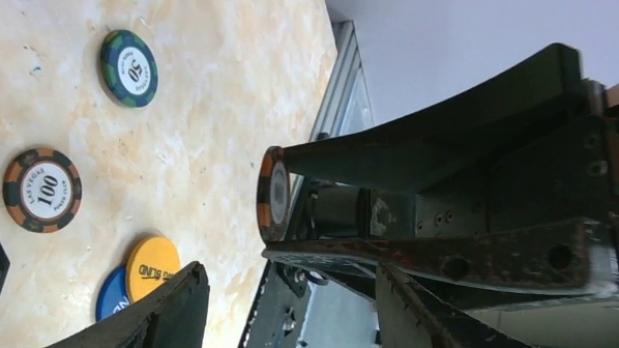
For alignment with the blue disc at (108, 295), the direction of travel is left.
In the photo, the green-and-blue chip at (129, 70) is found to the left of the gripper.
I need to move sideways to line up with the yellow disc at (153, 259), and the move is 8.4 cm to the left.
